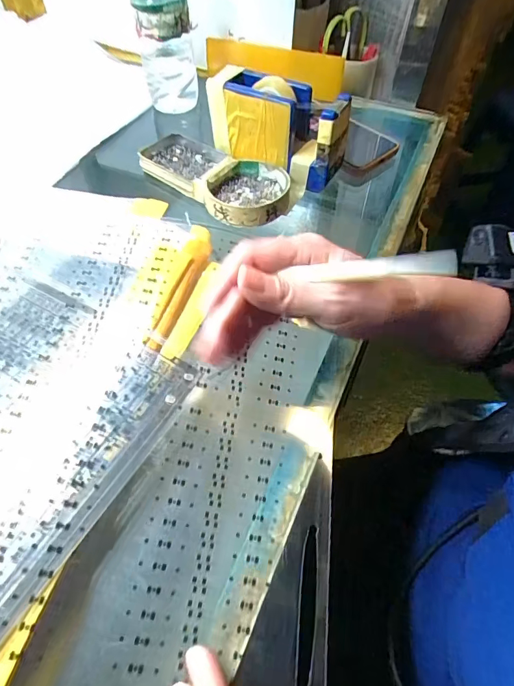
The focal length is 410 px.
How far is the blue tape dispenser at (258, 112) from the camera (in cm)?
41.6
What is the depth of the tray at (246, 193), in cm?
41.1
